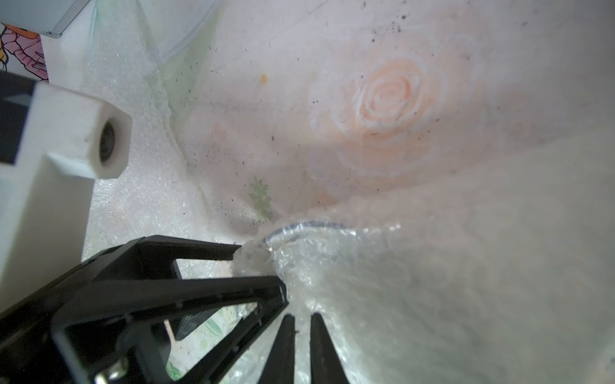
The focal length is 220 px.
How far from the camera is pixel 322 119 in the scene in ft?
0.458

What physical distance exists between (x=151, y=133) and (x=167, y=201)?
7.2 centimetres

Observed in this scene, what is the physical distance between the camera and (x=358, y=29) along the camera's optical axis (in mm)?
119

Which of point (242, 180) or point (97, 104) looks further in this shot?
point (242, 180)

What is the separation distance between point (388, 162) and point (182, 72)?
0.633 ft

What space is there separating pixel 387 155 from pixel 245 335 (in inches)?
4.96

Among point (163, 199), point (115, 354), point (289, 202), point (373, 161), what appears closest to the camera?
point (115, 354)

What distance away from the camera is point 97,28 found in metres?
0.248

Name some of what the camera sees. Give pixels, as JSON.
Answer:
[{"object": "bubble wrap", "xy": [432, 266]}]

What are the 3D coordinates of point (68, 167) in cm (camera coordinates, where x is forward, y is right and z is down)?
(9.5, -10.4, -1.3)

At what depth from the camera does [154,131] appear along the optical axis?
0.233 meters

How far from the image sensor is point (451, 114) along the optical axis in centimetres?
10.8

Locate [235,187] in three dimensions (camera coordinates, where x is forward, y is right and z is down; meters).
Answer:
(0.191, -0.059, -0.009)

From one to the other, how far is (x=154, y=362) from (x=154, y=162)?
208 mm

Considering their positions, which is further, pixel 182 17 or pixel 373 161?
pixel 182 17

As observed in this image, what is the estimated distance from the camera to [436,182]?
0.117 meters

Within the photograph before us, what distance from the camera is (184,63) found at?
0.628ft

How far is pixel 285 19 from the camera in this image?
13.8 centimetres
